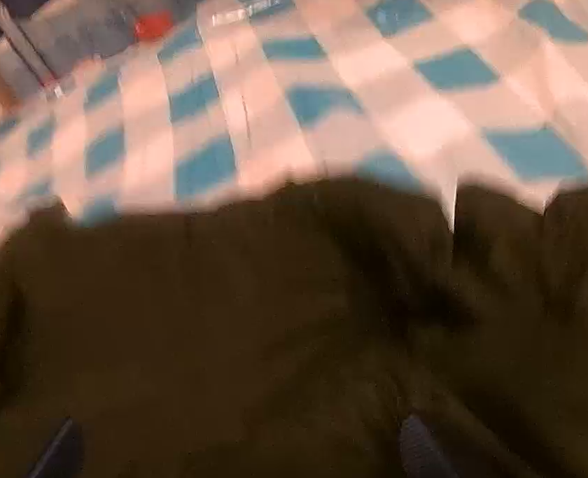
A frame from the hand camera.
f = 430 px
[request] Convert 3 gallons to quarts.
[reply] 12 quarts
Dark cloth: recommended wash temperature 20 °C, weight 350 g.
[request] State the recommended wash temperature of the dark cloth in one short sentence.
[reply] The recommended wash temperature of the dark cloth is 20 °C.
[request] Find the distance between the checked bedspread located at (x=450, y=66) and the camera. Use cm. Leave out the unit.
[reply] 29.7
[request] What is the distance between the camera and point (x=59, y=198) (cm)? Leave out the unit.
[reply] 39.2
[request] Given 20cm, is point (x=428, y=129) nearer the camera than that? True or false?
[reply] False.
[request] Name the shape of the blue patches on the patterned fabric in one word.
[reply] Rectangular
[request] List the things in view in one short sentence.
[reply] A dark brown cloth, a blue and white checked fabric, a small red object in the background and two gripper tips are in view.
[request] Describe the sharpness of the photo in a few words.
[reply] Blurry, with soft edges
